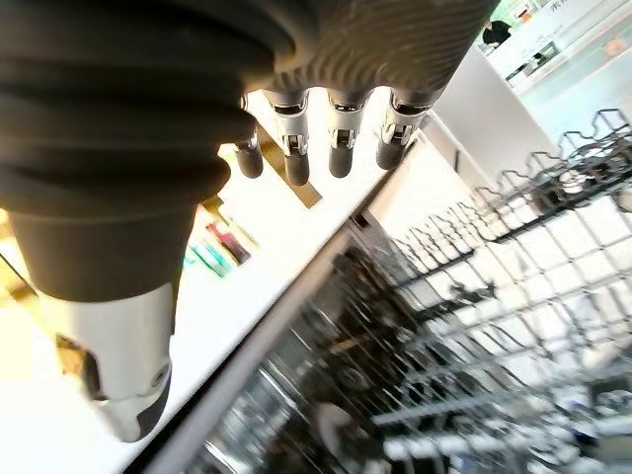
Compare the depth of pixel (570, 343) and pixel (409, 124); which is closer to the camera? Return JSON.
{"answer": "pixel (409, 124)"}
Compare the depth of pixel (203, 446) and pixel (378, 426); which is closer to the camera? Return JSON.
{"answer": "pixel (203, 446)"}
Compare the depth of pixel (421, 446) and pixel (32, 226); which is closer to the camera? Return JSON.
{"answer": "pixel (32, 226)"}
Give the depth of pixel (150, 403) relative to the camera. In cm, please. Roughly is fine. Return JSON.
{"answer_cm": 8}
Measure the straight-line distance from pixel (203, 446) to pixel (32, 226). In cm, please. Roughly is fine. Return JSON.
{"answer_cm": 20}
